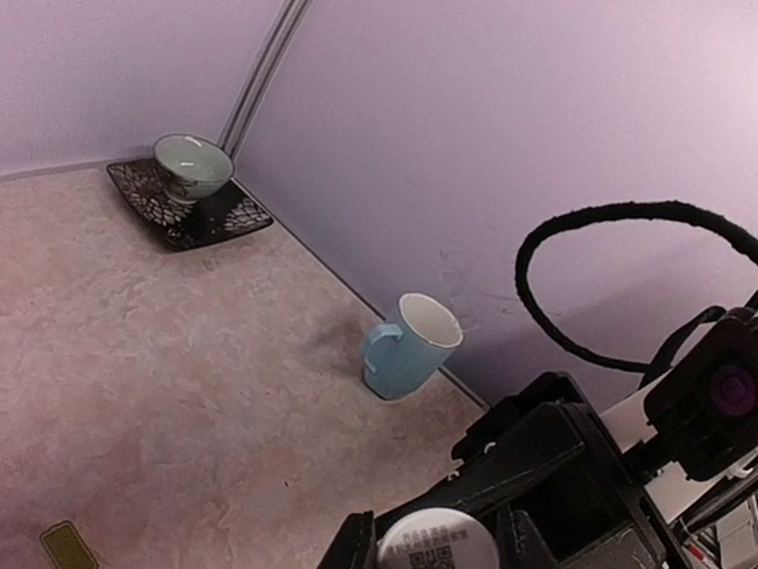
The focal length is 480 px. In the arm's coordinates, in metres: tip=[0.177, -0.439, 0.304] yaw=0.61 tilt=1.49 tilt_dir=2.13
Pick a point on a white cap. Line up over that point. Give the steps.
White cap: at (435, 556)
Where the gripper would land: (435, 532)
Gap right in the picture ≈ -0.004 m
Gap up in the picture ≈ -0.009 m
Picture right, in the arm's axes = (cos(yaw), sin(yaw)) = (cos(0.61), sin(0.61)) = (0.820, 0.573)
Picture up, in the arm's axes = (-sin(yaw), cos(yaw)) = (-0.573, 0.820)
Move = gap right * picture right + gap up * picture up = -0.004 * (0.820, 0.573) + (-0.009) * (-0.573, 0.820) = (0.002, -0.010) m
Target = tip + move = (0.177, -0.439) + (0.002, -0.010) = (0.179, -0.449) m
Distance to move = sqrt(0.002^2 + (-0.010)^2) = 0.010 m
Already lined up (within 0.02 m)? 0.010 < 0.02, so yes
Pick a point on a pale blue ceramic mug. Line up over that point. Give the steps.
Pale blue ceramic mug: at (408, 346)
Where the gripper would land: (435, 532)
Gap right in the picture ≈ 0.096 m, after correcting for the viewing angle (in raw pixels, the point is left of the landing spot)
Gap up in the picture ≈ 0.347 m
Picture right, in the arm's axes = (cos(yaw), sin(yaw)) = (cos(0.61), sin(0.61)) = (0.820, 0.573)
Picture up, in the arm's axes = (-sin(yaw), cos(yaw)) = (-0.573, 0.820)
Move = gap right * picture right + gap up * picture up = 0.096 * (0.820, 0.573) + 0.347 * (-0.573, 0.820) = (-0.120, 0.340) m
Target = tip + move = (0.177, -0.439) + (-0.120, 0.340) = (0.057, -0.099) m
Distance to move = sqrt((-0.120)^2 + 0.340^2) = 0.361 m
Already lined up (within 0.02 m)? 0.361 >= 0.02, so no
